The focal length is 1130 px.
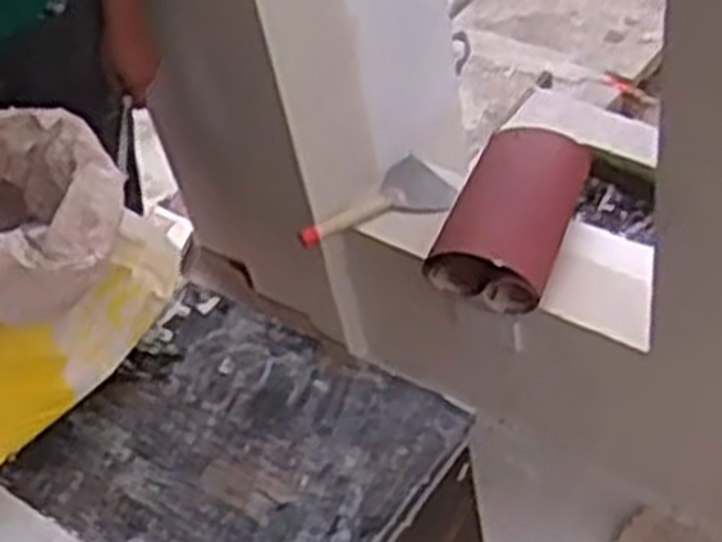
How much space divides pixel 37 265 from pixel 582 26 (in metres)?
1.974

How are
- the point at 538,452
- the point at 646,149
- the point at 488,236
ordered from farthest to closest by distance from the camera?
the point at 646,149, the point at 538,452, the point at 488,236

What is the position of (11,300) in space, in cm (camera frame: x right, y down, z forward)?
(-28.4, 2.5, 94.4)

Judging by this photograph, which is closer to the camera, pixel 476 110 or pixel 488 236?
pixel 488 236

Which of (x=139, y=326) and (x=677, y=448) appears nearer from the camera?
(x=139, y=326)

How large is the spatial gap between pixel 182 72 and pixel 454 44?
0.671 meters

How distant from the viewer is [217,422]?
1.072 meters

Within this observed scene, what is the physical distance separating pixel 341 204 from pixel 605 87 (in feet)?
3.097

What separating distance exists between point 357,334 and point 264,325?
839mm

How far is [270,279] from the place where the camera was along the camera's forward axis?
2.124 meters

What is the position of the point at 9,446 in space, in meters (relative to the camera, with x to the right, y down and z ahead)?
(-0.325, 0.164, 1.065)

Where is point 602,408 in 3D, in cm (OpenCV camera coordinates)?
(37.0, 21.1, 170.4)

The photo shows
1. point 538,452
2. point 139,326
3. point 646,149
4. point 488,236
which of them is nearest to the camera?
point 139,326

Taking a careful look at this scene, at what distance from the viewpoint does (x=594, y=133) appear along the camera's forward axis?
2.360 meters

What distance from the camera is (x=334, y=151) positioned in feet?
5.957

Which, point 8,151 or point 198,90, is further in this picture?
point 198,90

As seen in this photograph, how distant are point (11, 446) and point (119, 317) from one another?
0.509 feet

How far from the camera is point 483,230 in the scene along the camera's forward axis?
160.2cm

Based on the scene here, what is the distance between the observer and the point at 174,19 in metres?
1.712

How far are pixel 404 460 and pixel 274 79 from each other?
2.903ft

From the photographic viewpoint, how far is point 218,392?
1.096 meters

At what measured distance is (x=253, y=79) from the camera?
5.752 feet

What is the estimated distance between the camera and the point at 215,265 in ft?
7.985
